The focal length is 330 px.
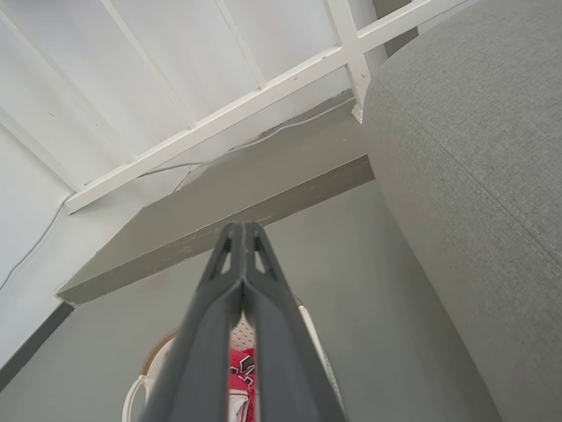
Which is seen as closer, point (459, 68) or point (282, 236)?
point (459, 68)

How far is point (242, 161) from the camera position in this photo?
93.8 cm

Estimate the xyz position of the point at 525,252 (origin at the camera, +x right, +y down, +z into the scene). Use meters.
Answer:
(0.148, 0.025, 0.217)

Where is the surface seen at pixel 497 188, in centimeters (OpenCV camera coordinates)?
(14.9, -1.6, 24.5)

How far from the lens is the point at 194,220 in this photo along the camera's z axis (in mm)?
832

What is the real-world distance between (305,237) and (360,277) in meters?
0.162

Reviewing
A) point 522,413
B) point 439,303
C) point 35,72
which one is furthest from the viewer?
point 35,72

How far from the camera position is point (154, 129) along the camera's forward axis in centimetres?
100.2

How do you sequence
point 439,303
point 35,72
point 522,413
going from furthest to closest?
point 35,72 → point 439,303 → point 522,413

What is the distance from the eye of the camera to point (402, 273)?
580 mm

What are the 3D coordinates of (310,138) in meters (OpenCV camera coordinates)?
(0.077, -0.187, 0.863)

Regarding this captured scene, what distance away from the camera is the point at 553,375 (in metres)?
0.200

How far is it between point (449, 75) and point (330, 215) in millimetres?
439

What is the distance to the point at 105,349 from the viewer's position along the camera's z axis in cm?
75.0

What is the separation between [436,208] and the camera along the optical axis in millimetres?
305

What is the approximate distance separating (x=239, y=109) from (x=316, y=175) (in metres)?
0.236

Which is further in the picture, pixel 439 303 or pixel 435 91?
pixel 439 303

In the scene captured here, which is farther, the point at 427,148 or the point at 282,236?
the point at 282,236

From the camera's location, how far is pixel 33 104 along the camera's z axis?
2.461 ft

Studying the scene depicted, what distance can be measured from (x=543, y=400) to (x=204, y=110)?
98.2 cm

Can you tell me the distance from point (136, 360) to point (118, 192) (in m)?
0.514

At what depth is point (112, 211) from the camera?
96.0 cm

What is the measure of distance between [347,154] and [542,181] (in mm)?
537
